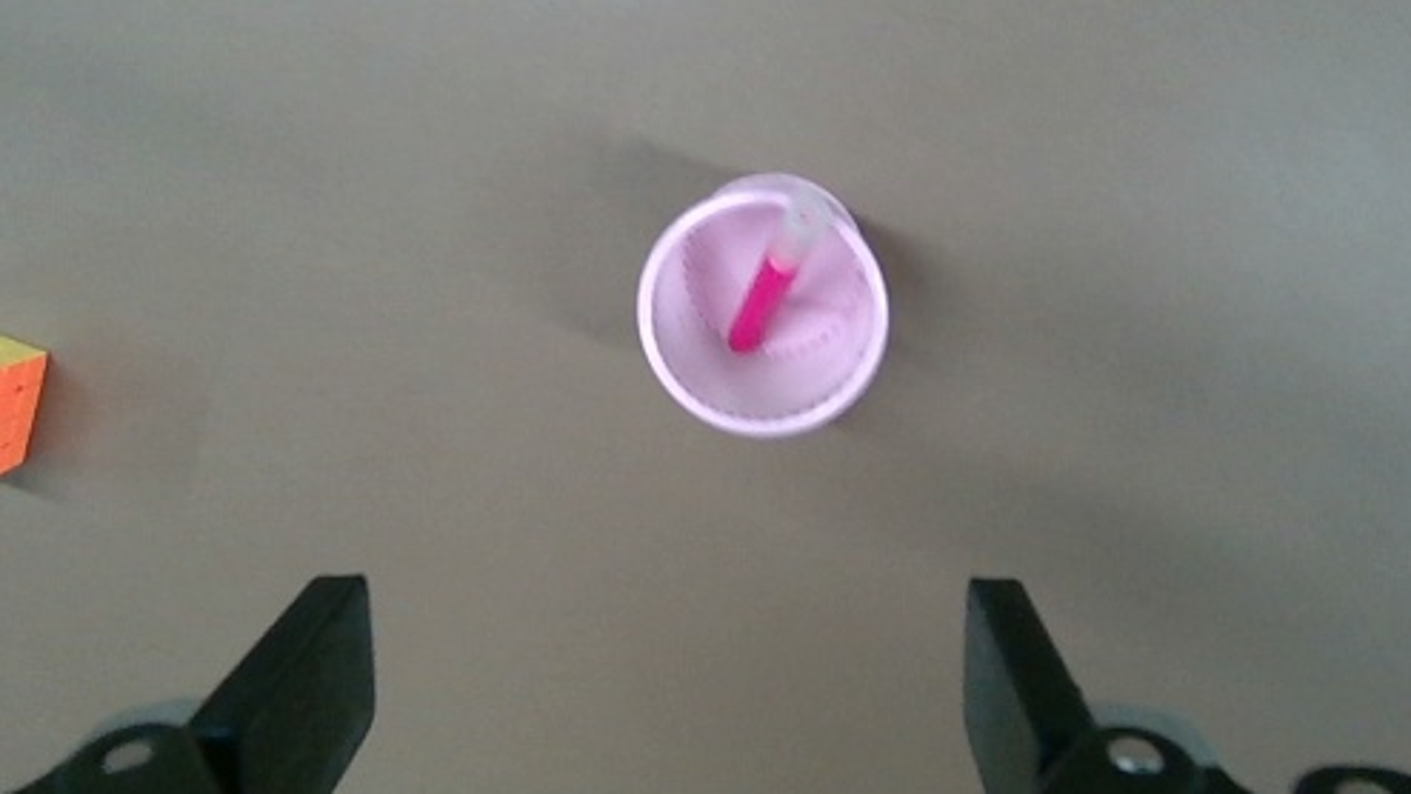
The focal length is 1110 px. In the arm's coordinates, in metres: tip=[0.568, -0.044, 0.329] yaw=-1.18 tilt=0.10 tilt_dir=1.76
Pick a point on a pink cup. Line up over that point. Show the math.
Pink cup: at (818, 361)
Going straight down, the gripper lands at: (787, 326)
Error right in the image ≈ 0.014 m
Error up in the image ≈ -0.010 m
Image right, in the arm's axes = (cos(yaw), sin(yaw)) = (cos(-1.18), sin(-1.18)) = (0.381, -0.925)
Image up, in the arm's axes = (-sin(yaw), cos(yaw)) = (0.925, 0.381)
Move = error right * image right + error up * image up = 0.014 * (0.381, -0.925) + (-0.010) * (0.925, 0.381) = (-0.004, -0.017) m
Goal = tip + move = (0.568, -0.044) + (-0.004, -0.017) = (0.564, -0.061) m
Distance to move = sqrt((-0.004)^2 + (-0.017)^2) = 0.017 m
Lined up before moving (within 0.02 m)? 0.017 < 0.02, so yes
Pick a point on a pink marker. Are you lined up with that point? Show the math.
Pink marker: at (804, 224)
Going straight down, the gripper lands at: (787, 326)
Error right in the image ≈ 0.012 m
Error up in the image ≈ 0.051 m
Image right, in the arm's axes = (cos(yaw), sin(yaw)) = (cos(-1.18), sin(-1.18)) = (0.381, -0.925)
Image up, in the arm's axes = (-sin(yaw), cos(yaw)) = (0.925, 0.381)
Move = error right * image right + error up * image up = 0.012 * (0.381, -0.925) + 0.051 * (0.925, 0.381) = (0.052, 0.008) m
Goal = tip + move = (0.568, -0.044) + (0.052, 0.008) = (0.620, -0.036) m
Distance to move = sqrt(0.052^2 + 0.008^2) = 0.053 m
Lined up (within 0.02 m)? 0.053 >= 0.02, so no
